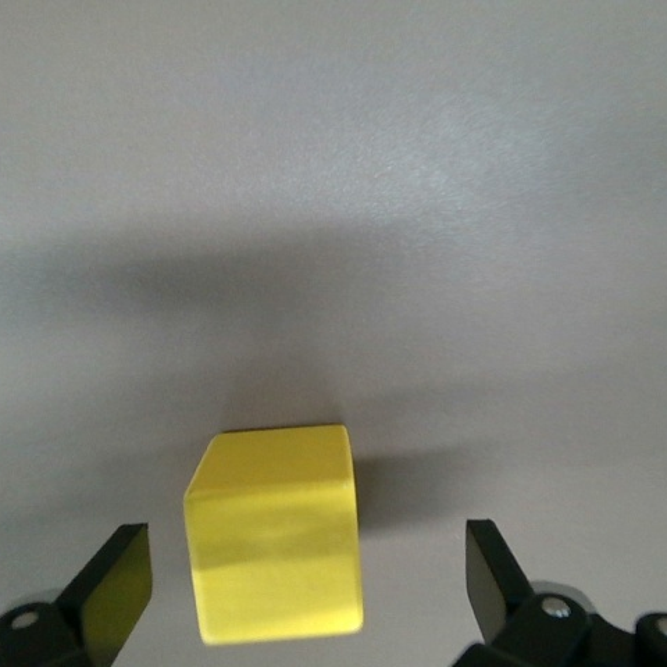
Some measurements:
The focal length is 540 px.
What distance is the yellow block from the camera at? Around 15.6 cm.
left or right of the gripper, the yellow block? Confirmed: left.
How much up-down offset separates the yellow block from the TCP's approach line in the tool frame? Roughly 1.4 cm up.
